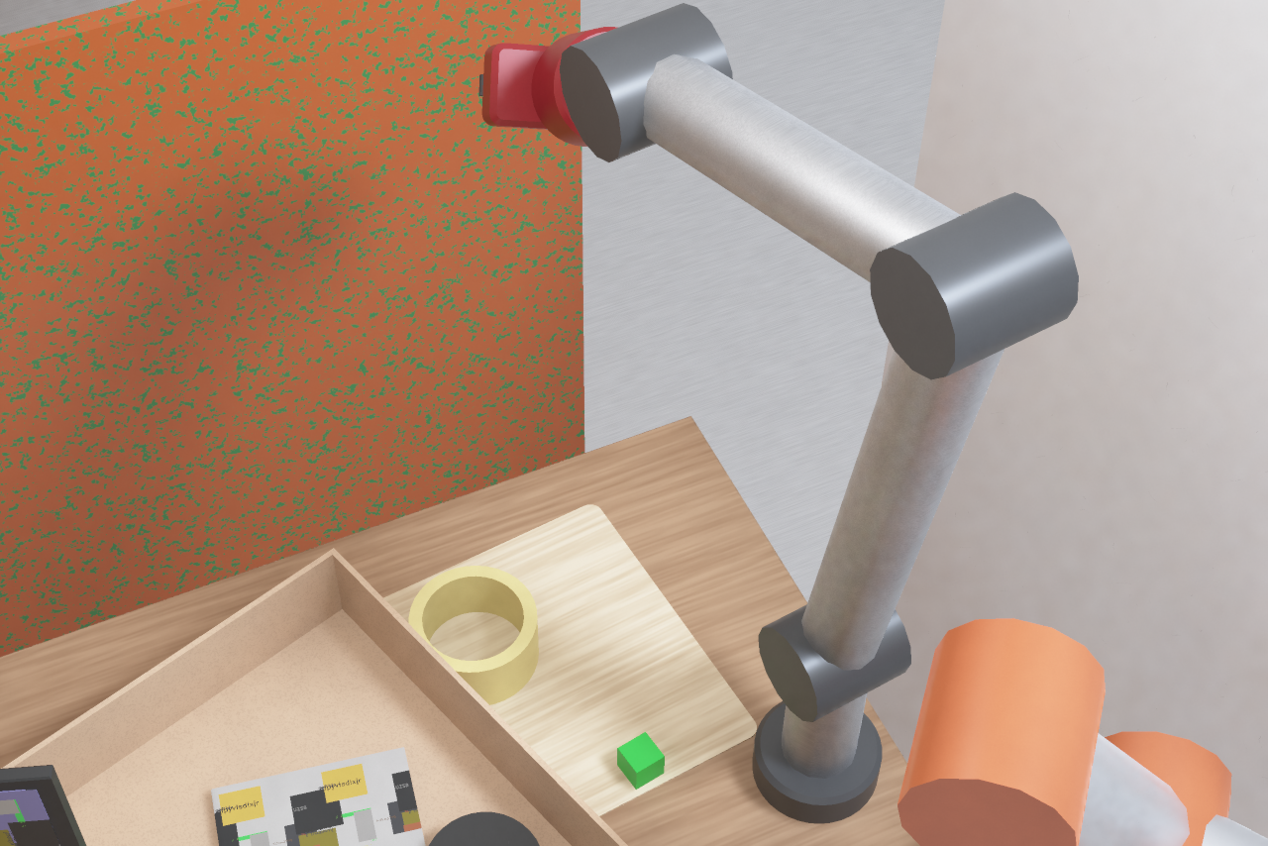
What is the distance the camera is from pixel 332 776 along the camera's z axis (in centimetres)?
144.4

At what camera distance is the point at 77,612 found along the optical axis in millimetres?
1924

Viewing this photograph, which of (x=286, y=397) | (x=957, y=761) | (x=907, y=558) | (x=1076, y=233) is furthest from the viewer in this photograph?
(x=286, y=397)

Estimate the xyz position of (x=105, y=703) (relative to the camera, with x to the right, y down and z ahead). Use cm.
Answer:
(-37.3, 19.8, 140.8)

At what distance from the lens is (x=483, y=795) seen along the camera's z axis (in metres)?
1.447

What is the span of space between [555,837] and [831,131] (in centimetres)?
176.8

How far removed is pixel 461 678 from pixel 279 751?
155 mm

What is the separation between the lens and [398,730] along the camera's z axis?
148.0 cm

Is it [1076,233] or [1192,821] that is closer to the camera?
[1192,821]

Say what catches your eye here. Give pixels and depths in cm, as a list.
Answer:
- cube [640, 760]: 144.0 cm

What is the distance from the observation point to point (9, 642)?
191.2 centimetres

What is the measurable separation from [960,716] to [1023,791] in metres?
0.053

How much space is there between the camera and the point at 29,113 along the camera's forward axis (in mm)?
1483

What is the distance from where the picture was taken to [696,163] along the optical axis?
1.110 metres

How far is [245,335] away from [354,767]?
1.525ft

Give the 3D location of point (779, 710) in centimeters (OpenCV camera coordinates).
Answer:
(10.6, 21.0, 145.8)

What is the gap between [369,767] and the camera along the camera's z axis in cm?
144.9

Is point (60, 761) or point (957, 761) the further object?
point (60, 761)
